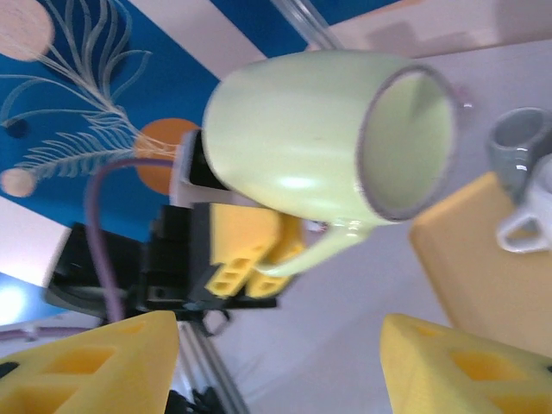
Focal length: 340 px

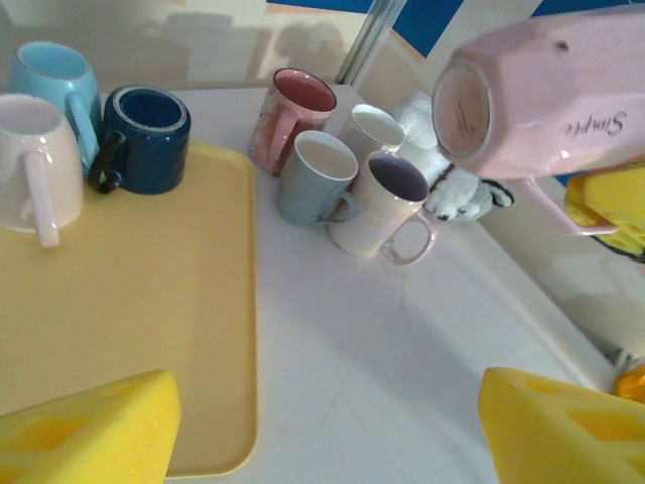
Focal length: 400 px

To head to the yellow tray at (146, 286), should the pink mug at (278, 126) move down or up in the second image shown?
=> down
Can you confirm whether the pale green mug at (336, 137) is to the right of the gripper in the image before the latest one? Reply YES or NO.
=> YES
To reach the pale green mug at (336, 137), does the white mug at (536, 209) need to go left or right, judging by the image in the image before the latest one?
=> left
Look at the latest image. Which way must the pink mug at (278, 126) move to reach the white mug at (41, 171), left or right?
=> left
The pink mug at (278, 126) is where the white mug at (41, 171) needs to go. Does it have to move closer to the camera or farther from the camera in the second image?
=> farther
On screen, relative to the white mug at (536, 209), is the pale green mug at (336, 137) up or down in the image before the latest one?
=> up
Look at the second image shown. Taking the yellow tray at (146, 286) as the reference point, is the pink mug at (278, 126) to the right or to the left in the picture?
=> right
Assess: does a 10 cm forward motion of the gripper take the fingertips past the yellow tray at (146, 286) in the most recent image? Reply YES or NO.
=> NO
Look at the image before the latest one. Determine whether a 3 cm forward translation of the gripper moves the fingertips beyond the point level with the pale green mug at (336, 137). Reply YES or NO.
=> NO
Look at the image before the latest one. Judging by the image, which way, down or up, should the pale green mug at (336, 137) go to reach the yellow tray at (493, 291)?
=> down
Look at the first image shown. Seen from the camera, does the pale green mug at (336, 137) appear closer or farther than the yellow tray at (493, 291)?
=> closer
